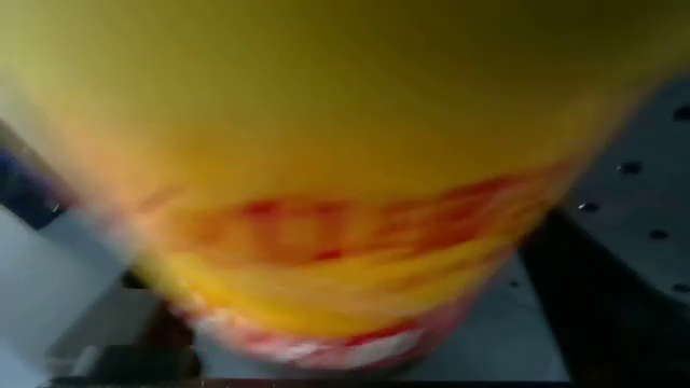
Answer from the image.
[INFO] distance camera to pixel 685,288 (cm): 14.2
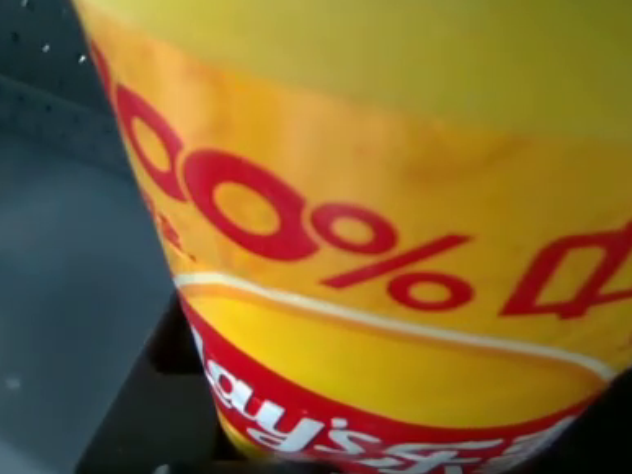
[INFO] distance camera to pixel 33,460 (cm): 27.6
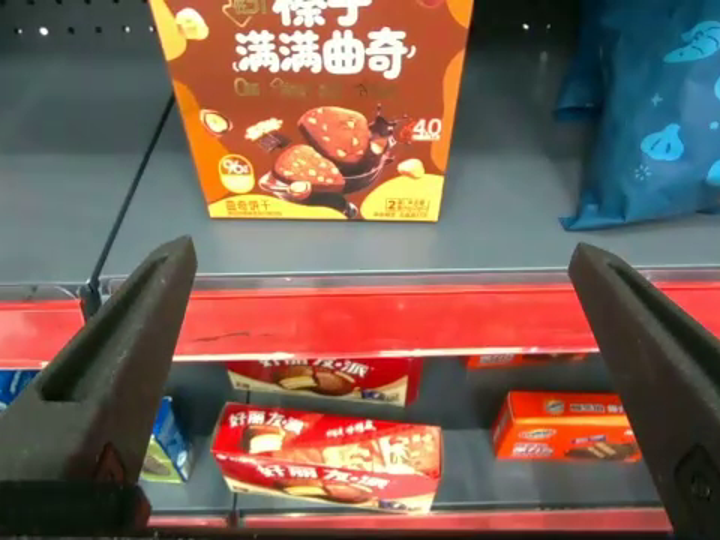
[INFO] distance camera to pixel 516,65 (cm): 42.0
